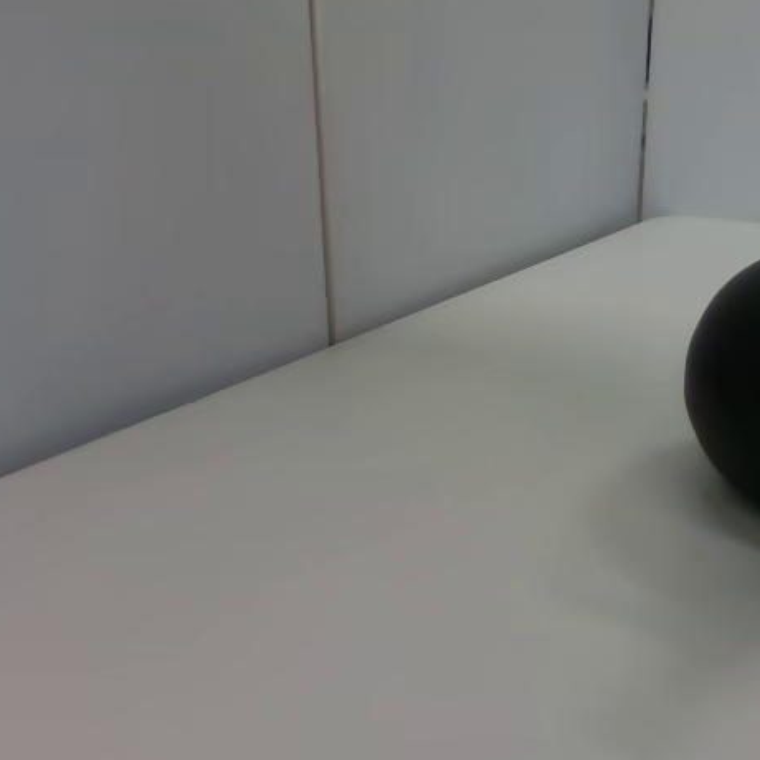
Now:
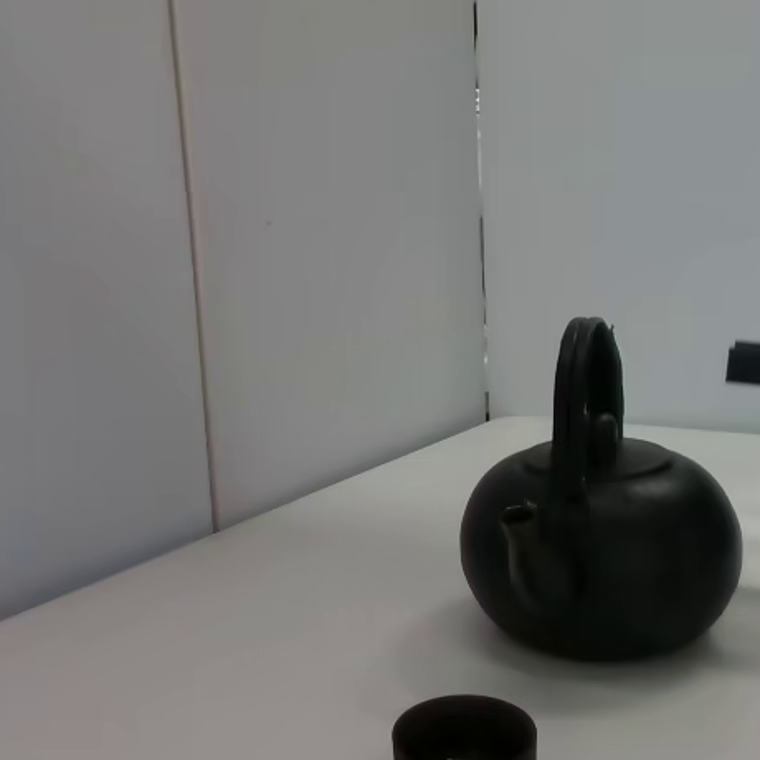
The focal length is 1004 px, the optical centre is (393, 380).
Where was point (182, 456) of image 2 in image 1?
[294, 250]
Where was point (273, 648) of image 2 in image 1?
[427, 502]
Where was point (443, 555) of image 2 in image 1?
[627, 386]
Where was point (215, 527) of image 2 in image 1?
[331, 339]
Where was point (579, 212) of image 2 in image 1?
out of view
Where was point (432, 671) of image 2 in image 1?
[651, 549]
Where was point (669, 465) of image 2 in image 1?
out of view
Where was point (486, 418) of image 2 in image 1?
[638, 219]
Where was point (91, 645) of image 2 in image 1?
[193, 484]
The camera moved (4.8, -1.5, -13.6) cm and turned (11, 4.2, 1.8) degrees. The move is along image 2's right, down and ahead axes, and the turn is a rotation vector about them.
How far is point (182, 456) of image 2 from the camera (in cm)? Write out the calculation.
Match in image 1: (294, 250)
Lens distortion: small
Without the rotation = (294, 250) rotated by (-11, -4.2, -1.8) degrees = (219, 448)
Shift in x = 219 - 182 = 37 px
Pixels from centre = 219 - 393 = -174 px
Depth = (focal length · move right - pixels from centre · move ahead) / shift = (1004 · 4.8 - (-174) · (-13.6)) / 37 = (4819.2 - 2366.4) / 37 = 2452.8 / 37 = 66.3 cm
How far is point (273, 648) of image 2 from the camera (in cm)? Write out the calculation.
Match in image 1: (427, 502)
Lens distortion: small
Without the rotation = (427, 502) rotated by (-11, -4.2, -1.8) degrees = (360, 705)
Shift in x = 360 - 273 = 87 px
Pixels from centre = 360 - 393 = -33 px
Depth = (focal length · move right - pixels from centre · move ahead) / shift = (1004 · 4.8 - (-33) · (-13.6)) / 87 = (4819.2 - 448.8) / 87 = 4370.4 / 87 = 50.2 cm
